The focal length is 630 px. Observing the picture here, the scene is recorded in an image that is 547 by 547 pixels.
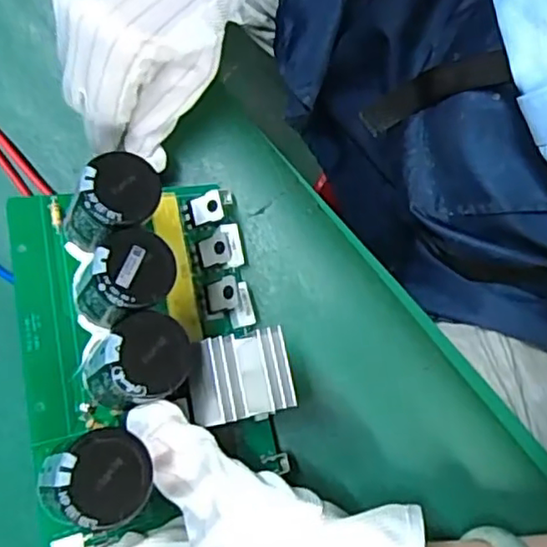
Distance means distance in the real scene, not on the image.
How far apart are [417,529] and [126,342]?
0.462 feet

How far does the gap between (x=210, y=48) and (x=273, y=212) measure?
97 mm

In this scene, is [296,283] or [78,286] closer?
[78,286]

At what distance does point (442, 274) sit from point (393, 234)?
0.145 m

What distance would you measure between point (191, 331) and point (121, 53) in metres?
0.140

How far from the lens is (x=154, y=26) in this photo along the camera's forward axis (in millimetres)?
283

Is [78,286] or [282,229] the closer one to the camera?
[78,286]

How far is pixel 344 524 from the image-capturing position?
10.32 inches

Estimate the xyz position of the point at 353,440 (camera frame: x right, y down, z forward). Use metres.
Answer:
(0.042, 0.085, 0.337)

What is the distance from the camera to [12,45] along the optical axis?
1.215ft

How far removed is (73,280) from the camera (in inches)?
12.10

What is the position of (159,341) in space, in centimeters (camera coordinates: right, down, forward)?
(-4.6, 2.6, 26.5)

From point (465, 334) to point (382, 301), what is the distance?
0.410ft

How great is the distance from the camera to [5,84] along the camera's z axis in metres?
0.368

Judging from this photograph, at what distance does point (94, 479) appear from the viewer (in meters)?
0.243

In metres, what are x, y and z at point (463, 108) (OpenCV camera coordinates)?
(0.130, -0.114, 0.413)

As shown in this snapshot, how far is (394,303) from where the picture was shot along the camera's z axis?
344 mm

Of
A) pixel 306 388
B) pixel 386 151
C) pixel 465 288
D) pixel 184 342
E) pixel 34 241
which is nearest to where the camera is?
pixel 184 342

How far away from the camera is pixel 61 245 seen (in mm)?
309

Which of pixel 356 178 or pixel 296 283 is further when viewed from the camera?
pixel 356 178

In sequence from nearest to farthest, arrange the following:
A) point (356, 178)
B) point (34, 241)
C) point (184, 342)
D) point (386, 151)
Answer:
1. point (184, 342)
2. point (34, 241)
3. point (386, 151)
4. point (356, 178)

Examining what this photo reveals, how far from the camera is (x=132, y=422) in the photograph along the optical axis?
27.6 centimetres

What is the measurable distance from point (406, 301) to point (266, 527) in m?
0.141
